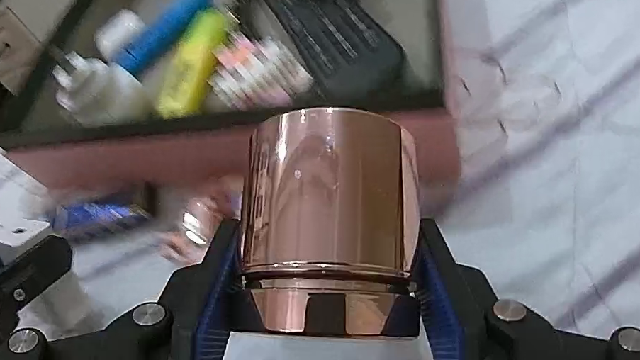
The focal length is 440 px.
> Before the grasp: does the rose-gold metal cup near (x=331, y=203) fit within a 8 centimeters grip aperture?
Yes
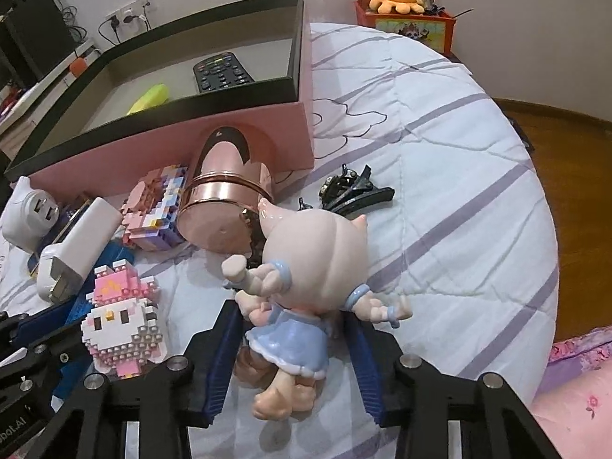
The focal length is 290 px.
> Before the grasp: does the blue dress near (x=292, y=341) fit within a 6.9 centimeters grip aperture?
Yes
